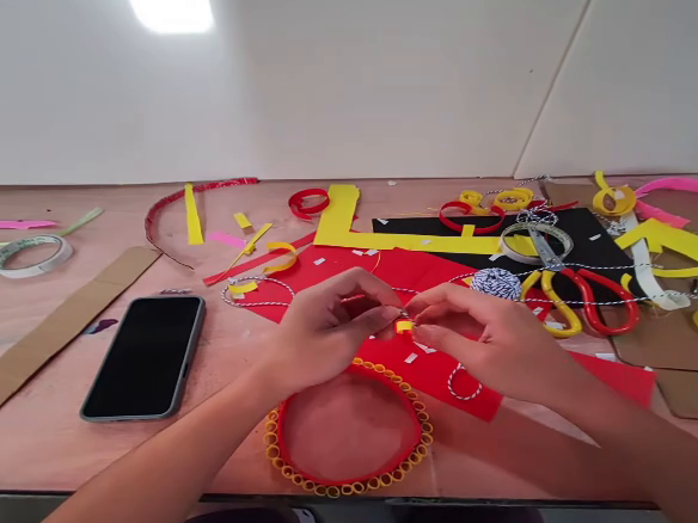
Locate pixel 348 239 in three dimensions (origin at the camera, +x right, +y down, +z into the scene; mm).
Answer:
(0, -39, 519)

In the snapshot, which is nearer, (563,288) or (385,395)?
(385,395)

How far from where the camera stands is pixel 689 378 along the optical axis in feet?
1.14

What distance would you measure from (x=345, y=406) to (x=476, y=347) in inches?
5.92

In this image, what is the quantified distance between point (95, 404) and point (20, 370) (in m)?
0.12

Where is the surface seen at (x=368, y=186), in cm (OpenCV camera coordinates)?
(3.1, -15.9, 62.8)

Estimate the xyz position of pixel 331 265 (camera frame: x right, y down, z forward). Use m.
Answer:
(-0.022, 0.008, 0.476)

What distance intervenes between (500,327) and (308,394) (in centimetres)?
19.3

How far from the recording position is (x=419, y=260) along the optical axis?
482mm

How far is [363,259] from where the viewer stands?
482 millimetres

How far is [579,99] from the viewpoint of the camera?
0.54 m

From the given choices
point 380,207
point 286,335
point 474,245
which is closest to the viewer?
point 286,335

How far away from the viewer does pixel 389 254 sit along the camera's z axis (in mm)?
490

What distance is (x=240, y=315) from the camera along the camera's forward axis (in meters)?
0.41

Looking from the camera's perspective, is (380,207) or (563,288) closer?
(563,288)

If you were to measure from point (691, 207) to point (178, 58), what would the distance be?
2.459ft

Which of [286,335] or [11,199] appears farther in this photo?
[11,199]

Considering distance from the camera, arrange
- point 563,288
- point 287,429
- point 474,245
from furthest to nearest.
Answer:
point 474,245 → point 563,288 → point 287,429

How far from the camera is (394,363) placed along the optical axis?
0.36m

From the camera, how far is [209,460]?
9.47 inches

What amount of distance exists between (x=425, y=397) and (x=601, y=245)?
1.162ft

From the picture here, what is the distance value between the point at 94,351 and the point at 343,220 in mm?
367

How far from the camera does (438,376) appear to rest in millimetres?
347
